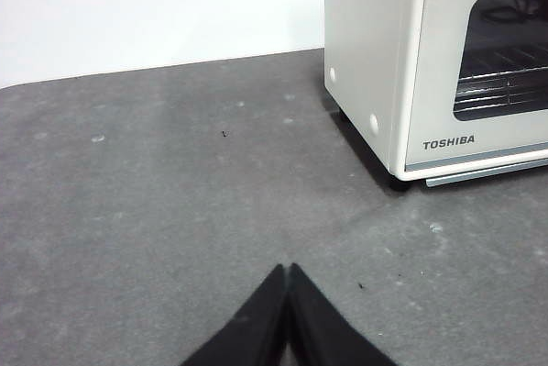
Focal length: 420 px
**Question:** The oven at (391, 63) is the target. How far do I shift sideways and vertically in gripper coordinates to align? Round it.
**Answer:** The gripper should go 7 centimetres to the right and 4 centimetres up.

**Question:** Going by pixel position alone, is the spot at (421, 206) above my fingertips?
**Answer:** Yes.

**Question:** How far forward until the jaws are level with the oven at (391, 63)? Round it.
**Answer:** Approximately 20 centimetres.

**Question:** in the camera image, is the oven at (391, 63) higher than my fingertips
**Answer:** Yes.

